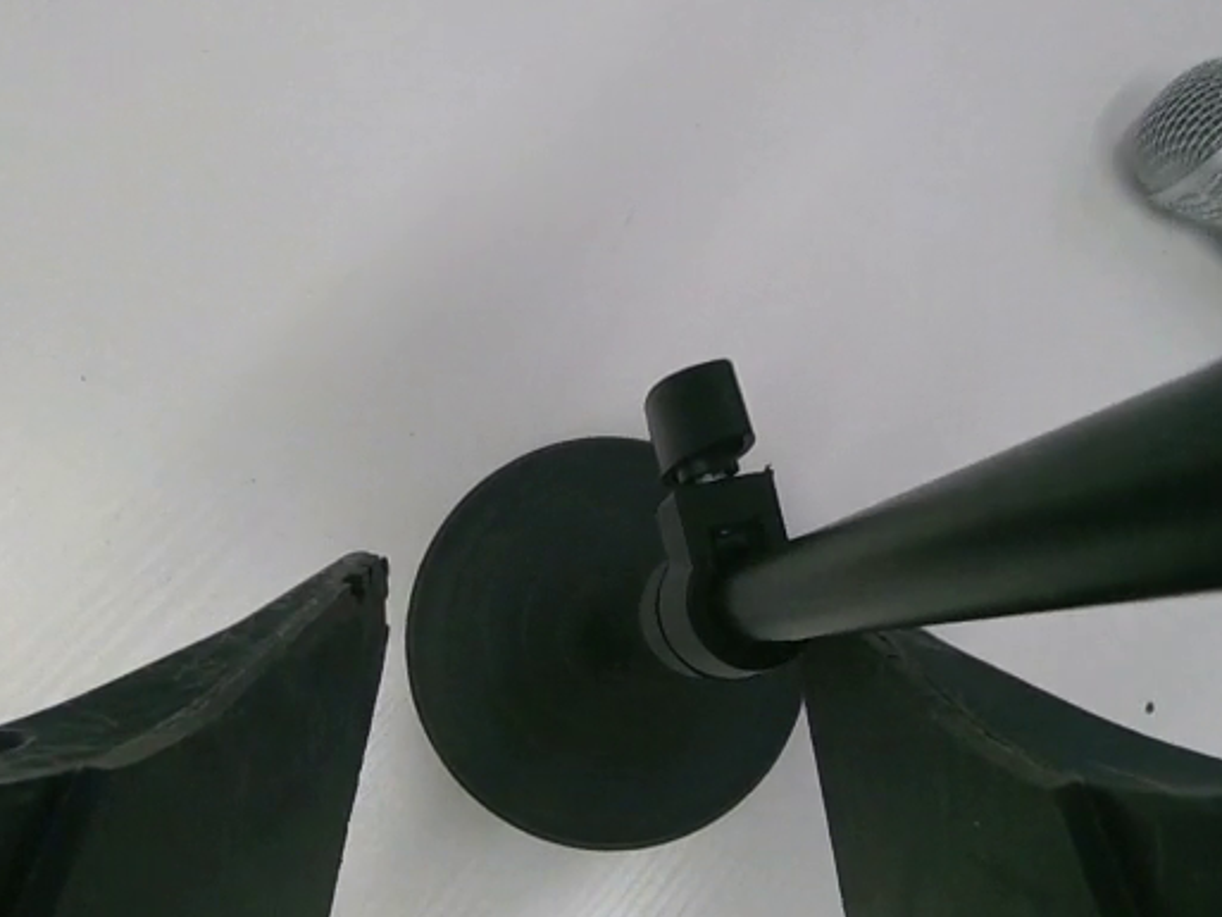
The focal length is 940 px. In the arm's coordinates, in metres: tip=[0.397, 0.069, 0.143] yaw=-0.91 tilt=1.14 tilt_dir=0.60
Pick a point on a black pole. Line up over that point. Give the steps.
Black pole: pixel (1137, 503)
Going straight down, the gripper lands at: (536, 640)
Error right in the image ≈ 0.022 m
Error up in the image ≈ -0.009 m (as if seen from straight overhead; perspective puts the point's pixel above the landing spot)
Image right, in the arm's axes = (cos(yaw), sin(yaw)) = (cos(-0.91), sin(-0.91)) = (0.614, -0.790)
Image up, in the arm's axes = (-sin(yaw), cos(yaw)) = (0.790, 0.614)
Move = error right × image right + error up × image up = 0.022 × (0.614, -0.790) + (-0.009) × (0.790, 0.614) = (0.006, -0.023) m
New position = tip + move = (0.397, 0.069) + (0.006, -0.023) = (0.403, 0.046) m
Length of the move = √(0.006² + (-0.023)²) = 0.024 m
Lined up before moving (within 0.02 m)? 0.024 ≥ 0.02, so no
